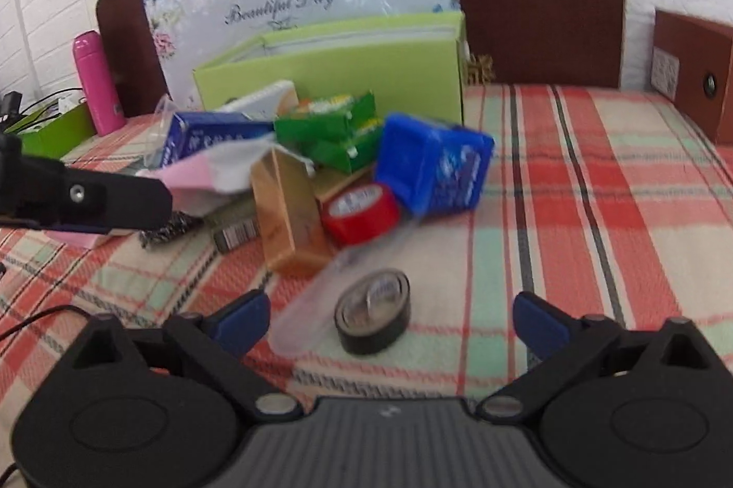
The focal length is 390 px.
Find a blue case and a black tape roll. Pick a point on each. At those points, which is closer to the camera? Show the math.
Blue case: pixel (435, 166), depth ≈ 22.8 cm
Black tape roll: pixel (371, 316), depth ≈ 18.2 cm
Compare the depths: 18.2 < 22.8
Closer: black tape roll
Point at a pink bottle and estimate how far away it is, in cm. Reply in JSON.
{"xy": [89, 53], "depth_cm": 49.0}
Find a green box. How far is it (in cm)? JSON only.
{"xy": [409, 61], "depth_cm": 31.3}
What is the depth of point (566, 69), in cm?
43.1
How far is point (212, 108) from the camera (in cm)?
38.6
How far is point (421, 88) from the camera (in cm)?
32.5
